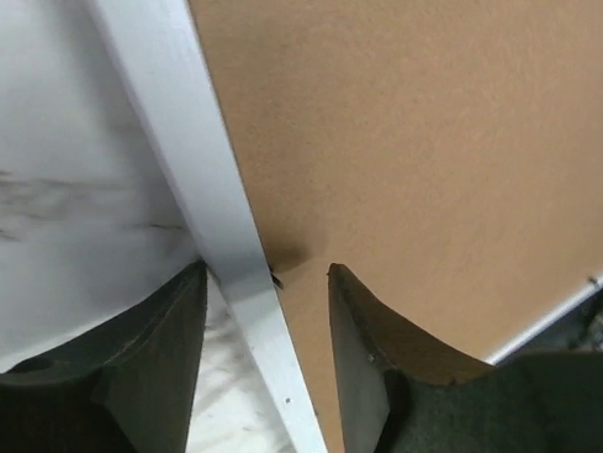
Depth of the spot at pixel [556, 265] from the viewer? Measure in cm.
31.3 cm
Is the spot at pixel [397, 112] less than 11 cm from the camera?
no
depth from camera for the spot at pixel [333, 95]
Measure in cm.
13.6 cm
